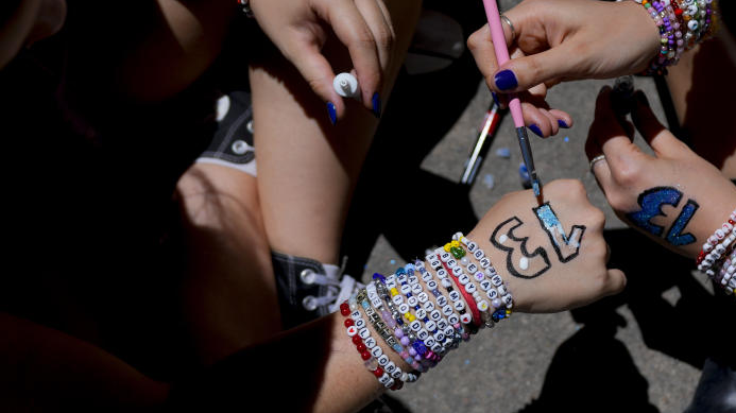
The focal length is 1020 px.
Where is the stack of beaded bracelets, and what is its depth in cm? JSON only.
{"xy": [425, 310], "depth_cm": 66.5}
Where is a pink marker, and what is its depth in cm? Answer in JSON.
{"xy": [502, 59], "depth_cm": 67.3}
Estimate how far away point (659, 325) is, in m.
0.927
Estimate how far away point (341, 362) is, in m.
0.670
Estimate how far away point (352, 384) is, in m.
0.671
